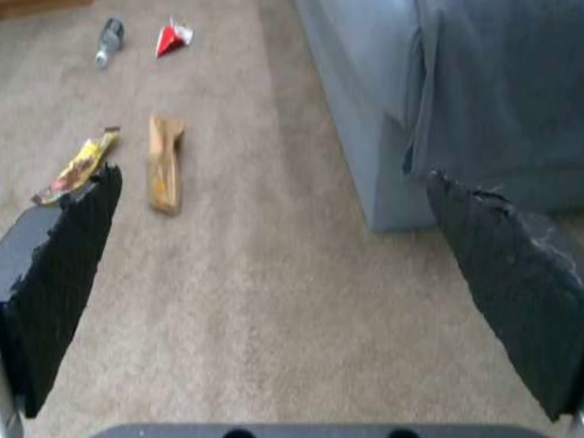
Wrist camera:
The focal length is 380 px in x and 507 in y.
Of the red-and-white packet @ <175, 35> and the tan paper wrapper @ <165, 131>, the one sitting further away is the red-and-white packet.
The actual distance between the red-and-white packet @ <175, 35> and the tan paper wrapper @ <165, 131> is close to 47.5 cm.
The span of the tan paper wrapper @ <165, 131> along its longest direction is 16.8 cm.
